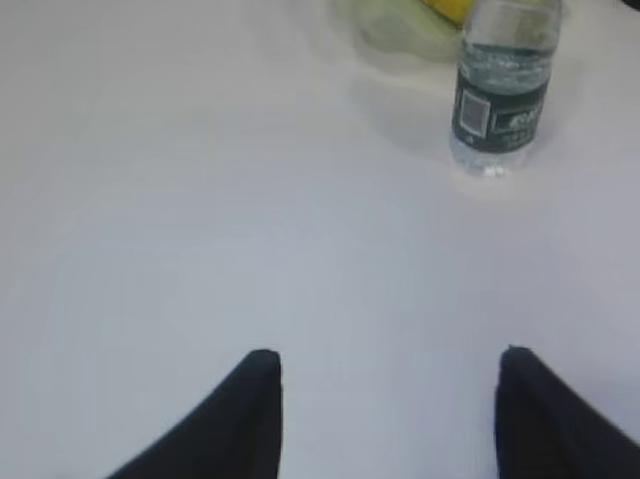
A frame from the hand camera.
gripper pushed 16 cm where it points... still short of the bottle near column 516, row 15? Yes
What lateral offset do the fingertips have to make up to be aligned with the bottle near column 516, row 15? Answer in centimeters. It comes to 7.5 cm to the right.
